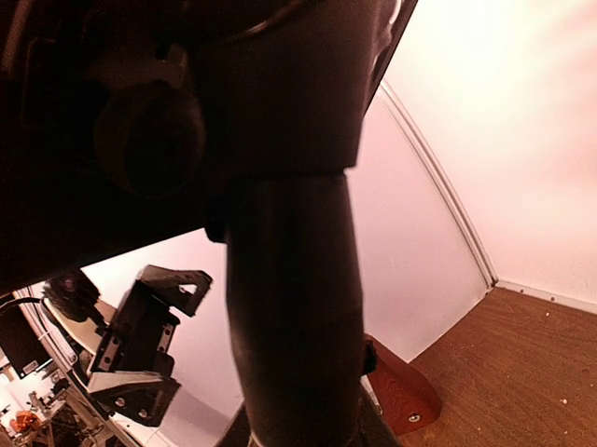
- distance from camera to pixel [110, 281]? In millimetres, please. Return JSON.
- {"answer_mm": 604}
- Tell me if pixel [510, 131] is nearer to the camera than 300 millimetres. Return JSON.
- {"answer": false}
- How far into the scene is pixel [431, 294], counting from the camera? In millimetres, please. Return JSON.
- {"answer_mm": 713}
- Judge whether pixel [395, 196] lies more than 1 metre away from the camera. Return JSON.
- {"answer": false}
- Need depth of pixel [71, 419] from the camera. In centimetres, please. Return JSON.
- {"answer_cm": 261.5}
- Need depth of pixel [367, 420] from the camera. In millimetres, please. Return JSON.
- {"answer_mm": 64}
